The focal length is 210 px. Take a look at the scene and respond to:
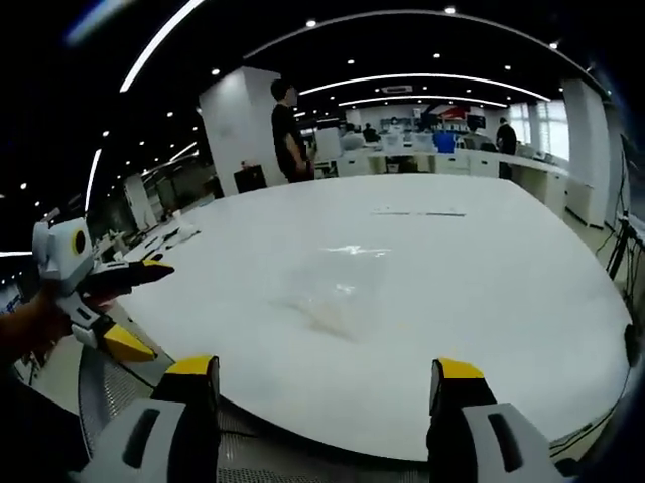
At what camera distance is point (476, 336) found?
0.699 feet

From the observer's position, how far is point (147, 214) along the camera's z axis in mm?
4135

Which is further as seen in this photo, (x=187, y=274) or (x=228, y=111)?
(x=228, y=111)

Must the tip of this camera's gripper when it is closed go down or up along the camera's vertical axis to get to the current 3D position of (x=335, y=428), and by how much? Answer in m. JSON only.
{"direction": "down", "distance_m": 0.119}

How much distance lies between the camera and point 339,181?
3.771ft

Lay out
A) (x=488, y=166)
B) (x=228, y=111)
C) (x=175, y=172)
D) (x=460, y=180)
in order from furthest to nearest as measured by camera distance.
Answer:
(x=175, y=172), (x=228, y=111), (x=488, y=166), (x=460, y=180)

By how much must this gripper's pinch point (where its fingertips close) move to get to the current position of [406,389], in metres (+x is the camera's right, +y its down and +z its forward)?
(0.080, 0.089, 0.059)

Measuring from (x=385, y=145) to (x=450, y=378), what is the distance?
100.04 inches

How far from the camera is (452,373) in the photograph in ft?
0.25

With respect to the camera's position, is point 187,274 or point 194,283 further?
point 187,274

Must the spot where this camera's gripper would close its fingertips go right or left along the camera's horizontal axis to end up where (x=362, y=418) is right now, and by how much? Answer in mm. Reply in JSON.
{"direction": "right", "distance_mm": 29}

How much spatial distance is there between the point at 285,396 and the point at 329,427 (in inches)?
2.53

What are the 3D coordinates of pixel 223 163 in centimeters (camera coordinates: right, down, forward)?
(-143.9, -136.4, 260.1)

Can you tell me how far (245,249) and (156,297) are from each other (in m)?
0.31

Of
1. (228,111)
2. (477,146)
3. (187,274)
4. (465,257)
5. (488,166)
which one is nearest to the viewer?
(465,257)

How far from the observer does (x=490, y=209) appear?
51.8cm

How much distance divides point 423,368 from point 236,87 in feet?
10.46

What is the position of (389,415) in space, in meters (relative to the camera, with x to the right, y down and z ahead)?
(0.068, 0.162, 0.167)

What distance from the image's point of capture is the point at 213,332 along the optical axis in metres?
0.32

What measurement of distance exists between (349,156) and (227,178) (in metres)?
1.76

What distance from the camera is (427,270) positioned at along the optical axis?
0.35 meters

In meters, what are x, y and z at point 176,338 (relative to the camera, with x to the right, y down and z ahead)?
(-0.275, 0.152, 0.310)

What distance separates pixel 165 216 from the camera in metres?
4.59

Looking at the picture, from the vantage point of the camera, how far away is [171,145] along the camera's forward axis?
387.4 centimetres

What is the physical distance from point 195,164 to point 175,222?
419.1cm

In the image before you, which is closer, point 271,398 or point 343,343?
point 271,398

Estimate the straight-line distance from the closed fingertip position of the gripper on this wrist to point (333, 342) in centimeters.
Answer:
15.1
